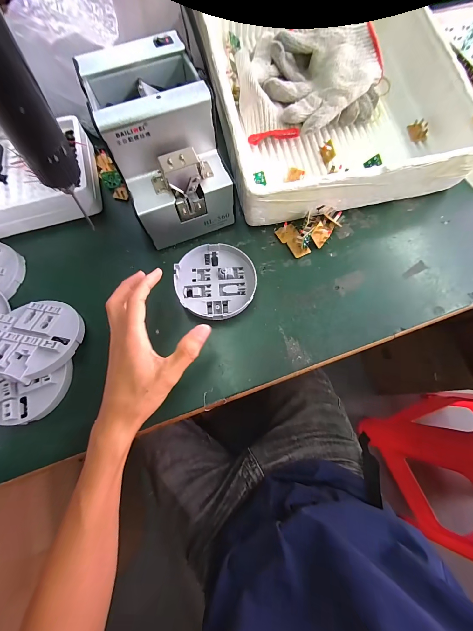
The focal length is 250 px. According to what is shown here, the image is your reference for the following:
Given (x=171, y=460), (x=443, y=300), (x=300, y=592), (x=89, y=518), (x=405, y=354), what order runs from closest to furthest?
(x=89, y=518) < (x=300, y=592) < (x=443, y=300) < (x=171, y=460) < (x=405, y=354)

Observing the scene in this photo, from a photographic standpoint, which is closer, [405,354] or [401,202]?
[401,202]

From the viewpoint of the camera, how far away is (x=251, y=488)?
42.8 cm

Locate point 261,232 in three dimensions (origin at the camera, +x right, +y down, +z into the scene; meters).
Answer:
(0.037, -0.125, 0.378)

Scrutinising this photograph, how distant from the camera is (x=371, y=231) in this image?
37.0cm

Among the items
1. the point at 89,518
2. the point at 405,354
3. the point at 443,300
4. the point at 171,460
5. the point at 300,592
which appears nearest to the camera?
the point at 89,518

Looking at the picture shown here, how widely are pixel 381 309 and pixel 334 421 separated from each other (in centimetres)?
26.4

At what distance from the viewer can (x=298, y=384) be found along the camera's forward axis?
20.40 inches

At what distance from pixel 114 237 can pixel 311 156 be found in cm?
32.7

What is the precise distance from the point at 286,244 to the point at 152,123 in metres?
0.214

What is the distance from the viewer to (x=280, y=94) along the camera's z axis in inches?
14.48

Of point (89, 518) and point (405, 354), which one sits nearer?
point (89, 518)

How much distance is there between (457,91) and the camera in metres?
0.344

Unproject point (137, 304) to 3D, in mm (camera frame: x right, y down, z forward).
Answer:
(-100, -11, 254)

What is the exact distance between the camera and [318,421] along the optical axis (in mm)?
482

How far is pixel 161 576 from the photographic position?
0.861 meters

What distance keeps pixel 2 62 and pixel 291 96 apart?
1.199 ft

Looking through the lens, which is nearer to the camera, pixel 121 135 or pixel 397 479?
pixel 121 135

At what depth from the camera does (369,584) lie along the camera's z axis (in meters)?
0.225

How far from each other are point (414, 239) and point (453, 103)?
193 millimetres

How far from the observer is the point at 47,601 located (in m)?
0.215

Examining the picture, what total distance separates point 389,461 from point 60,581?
0.942m

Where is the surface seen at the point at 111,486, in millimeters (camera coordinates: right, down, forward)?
(-118, 161, 238)
